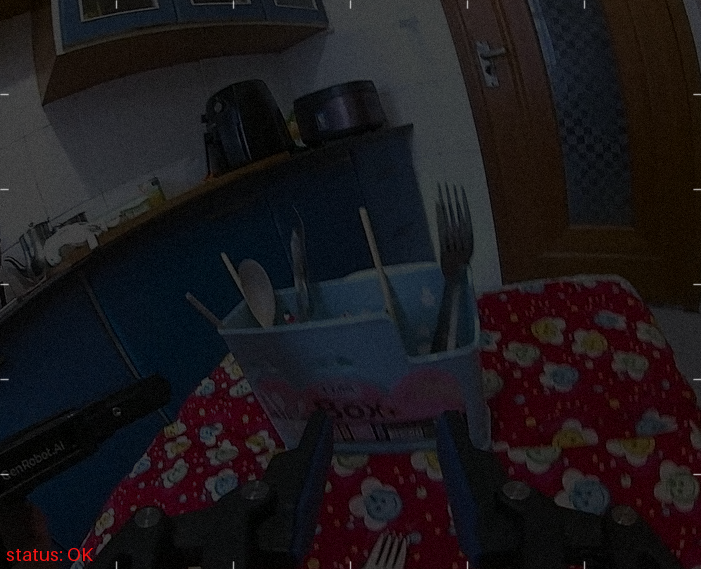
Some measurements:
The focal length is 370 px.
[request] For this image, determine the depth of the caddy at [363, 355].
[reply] 9.2 in
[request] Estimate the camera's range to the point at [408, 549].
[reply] 7.6 in
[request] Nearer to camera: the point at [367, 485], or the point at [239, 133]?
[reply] the point at [367, 485]
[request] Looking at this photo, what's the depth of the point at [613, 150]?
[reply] 37.8 in
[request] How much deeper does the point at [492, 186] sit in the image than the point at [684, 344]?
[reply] 16.5 in
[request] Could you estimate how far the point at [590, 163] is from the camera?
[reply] 40.5 in
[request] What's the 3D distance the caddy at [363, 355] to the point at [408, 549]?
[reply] 5.3 in
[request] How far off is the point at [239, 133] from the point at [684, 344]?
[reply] 62.3 in
